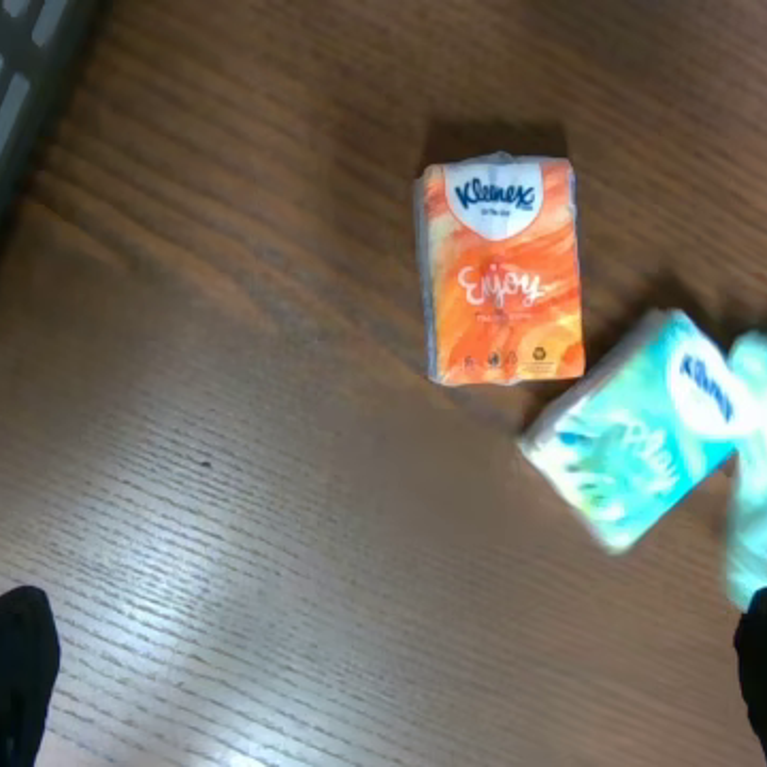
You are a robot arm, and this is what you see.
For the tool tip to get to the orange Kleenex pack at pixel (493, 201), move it 1.4 in to the right, 1.0 in up and 6.4 in forward.
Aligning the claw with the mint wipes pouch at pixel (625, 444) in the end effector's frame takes 3.2 in to the right and 2.0 in down.
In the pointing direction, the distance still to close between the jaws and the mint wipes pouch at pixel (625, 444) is 5.3 in.
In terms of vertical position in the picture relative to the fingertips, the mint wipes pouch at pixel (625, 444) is further up.
